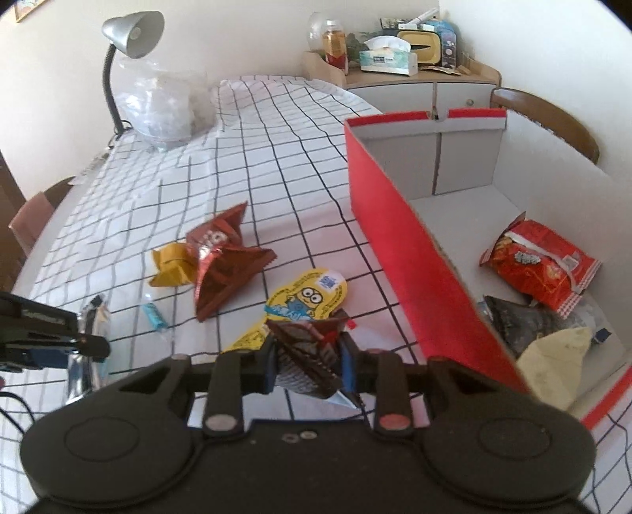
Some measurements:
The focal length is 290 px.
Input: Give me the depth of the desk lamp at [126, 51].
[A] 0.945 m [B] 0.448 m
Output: [B]
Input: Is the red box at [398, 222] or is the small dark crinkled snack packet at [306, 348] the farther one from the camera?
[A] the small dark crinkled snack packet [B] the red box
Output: [B]
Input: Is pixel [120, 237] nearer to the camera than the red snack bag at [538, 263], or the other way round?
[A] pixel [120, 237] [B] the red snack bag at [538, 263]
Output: [B]
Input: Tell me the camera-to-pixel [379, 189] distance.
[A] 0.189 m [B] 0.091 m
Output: [A]
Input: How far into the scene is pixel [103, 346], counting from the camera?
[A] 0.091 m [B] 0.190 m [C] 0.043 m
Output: [B]
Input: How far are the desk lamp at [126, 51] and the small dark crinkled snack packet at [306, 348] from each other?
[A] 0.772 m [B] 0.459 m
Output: [A]
